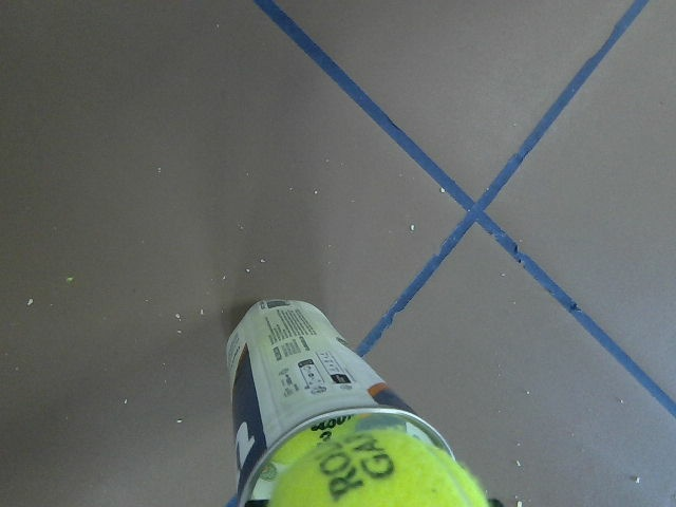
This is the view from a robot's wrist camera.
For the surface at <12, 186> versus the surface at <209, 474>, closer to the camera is the surface at <12, 186>.
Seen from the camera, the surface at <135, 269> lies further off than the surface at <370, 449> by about 194 millimetres.
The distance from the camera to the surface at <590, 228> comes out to 412 millimetres.
